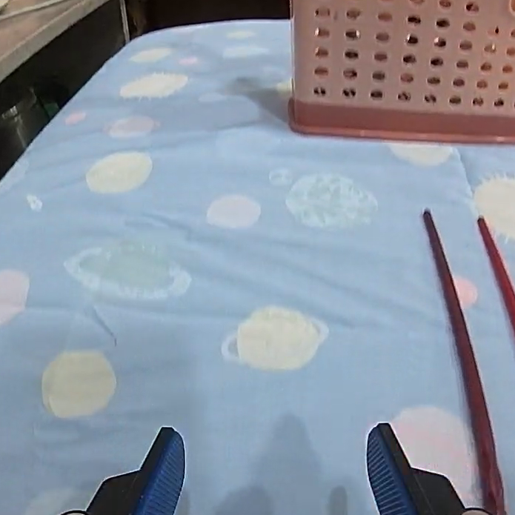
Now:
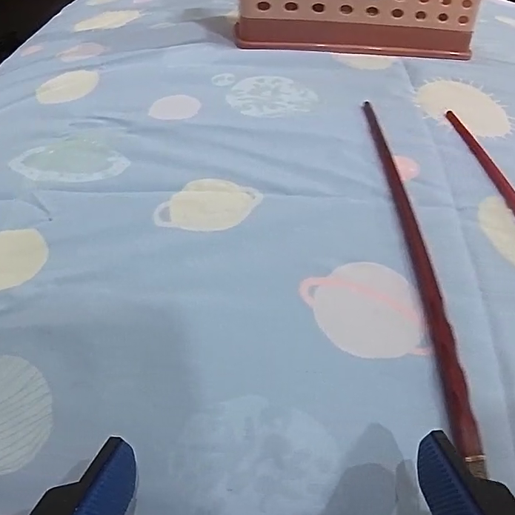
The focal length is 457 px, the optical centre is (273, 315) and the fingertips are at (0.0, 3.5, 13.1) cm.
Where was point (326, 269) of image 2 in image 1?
[389, 415]
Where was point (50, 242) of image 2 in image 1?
[117, 370]
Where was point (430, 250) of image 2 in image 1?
[486, 388]
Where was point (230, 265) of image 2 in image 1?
[299, 410]
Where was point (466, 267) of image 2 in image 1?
out of view
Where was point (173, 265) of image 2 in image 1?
[242, 407]
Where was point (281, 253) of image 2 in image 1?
[347, 397]
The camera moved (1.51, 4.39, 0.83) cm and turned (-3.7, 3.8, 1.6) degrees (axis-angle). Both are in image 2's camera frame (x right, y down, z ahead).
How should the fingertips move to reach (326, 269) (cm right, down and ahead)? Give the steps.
Match in image 1: (389, 415)
Lens distortion: small
With the camera's turn undone = (389, 415) rotated by (3.7, -3.8, -1.6) degrees = (358, 380)
Disparity in y = 380 - 269 = 111 px
Pixels from centre = 380 - 315 = 65 px
Depth = (focal length * move down - pixels from centre * move ahead) / disparity = (457 * 4.39 - 65 * 0.83) / 111 = (2006.23 - 53.95) / 111 = 1952.28 / 111 = 17.6 cm
Right of the camera = (x - centre x) * depth / focal length = (326 - 273) * 17.6 / 457 = 2.0 cm
Down from the camera = (y - centre y) * depth / focal length = (269 - 315) * 17.6 / 457 = -1.8 cm
Offset = (right, down, depth) - fingertips = (2.0, -1.8, 17.6) - (0.0, 3.5, 13.1) = (2.0, -5.3, 4.5) cm
Would closing now pinch that exact spot? no
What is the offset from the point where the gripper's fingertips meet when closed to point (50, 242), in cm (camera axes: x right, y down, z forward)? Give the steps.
Match in image 1: (117, 370)
Lens distortion: too large to triangulate
Estimated depth ≈ 17.4 cm
Right of the camera ≈ -9.4 cm
Down from the camera ≈ -3.1 cm
Offset = (right, down, depth) - fingertips = (-9.4, -3.1, 17.4) - (0.0, 3.5, 13.1) = (-9.4, -6.6, 4.3) cm
Would closing now pinch that exact spot? no
